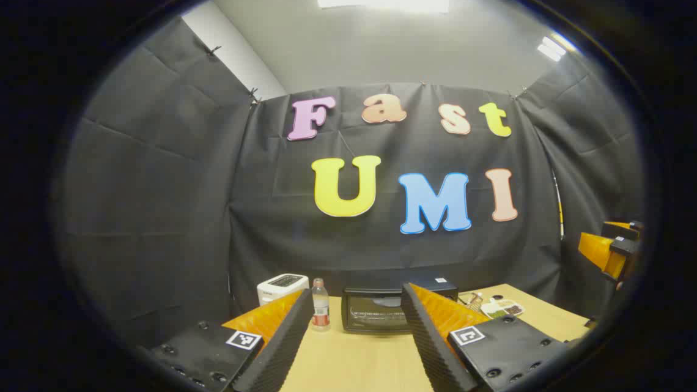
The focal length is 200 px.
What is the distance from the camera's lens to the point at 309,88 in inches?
91.66

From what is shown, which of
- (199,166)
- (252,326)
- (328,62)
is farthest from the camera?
(328,62)

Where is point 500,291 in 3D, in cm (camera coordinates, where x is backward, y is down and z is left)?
(-64.8, 54.5, -77.4)

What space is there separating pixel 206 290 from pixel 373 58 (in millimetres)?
2810

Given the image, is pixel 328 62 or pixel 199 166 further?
pixel 328 62

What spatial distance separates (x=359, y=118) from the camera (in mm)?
1109

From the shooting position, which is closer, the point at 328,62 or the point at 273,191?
the point at 273,191

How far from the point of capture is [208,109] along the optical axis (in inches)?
31.90

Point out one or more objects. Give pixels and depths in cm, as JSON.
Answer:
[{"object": "oven", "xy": [381, 310], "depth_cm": 51.8}]

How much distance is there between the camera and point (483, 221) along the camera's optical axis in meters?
0.843

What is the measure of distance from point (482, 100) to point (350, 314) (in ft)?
5.451

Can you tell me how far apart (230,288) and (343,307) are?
2.475 feet

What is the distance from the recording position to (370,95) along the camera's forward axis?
1156 mm

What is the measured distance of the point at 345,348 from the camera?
0.432m

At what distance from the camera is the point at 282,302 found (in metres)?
0.122

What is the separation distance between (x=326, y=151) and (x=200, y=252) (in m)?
0.904

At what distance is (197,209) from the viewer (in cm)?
73.1

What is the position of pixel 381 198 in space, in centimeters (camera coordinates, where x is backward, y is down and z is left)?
(-94.4, 1.3, -16.0)
